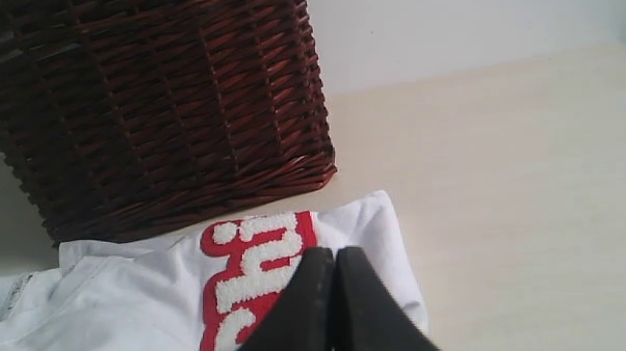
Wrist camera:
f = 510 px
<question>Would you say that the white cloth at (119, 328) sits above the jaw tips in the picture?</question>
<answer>no</answer>
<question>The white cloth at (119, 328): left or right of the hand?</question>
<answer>left</answer>
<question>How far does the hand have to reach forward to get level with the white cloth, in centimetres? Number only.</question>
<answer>18.3</answer>
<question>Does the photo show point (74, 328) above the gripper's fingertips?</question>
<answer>no</answer>
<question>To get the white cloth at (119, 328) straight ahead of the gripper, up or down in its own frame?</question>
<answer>down</answer>
